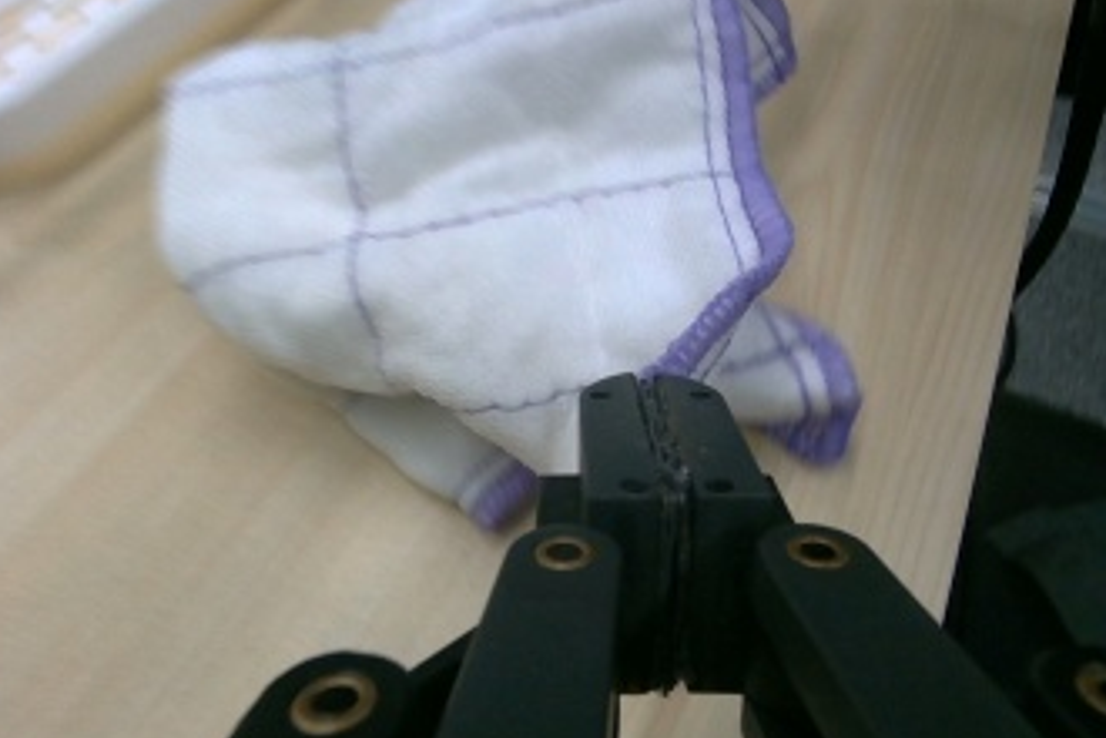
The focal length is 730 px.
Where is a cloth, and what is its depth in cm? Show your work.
Position in the image: (470, 216)
Opposite edges: (197, 304), (774, 195)
Span in pixels = sqrt((774 - 197)^2 + (304 - 195)^2) = 587 px
Physical span ≈ 12.2 cm
Distance from the camera = focal length * physical span / span in pixels = 730 * 12.2 / 587 = 15.2 cm
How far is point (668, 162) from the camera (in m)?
0.160
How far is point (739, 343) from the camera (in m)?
0.168
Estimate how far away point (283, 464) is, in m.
0.171
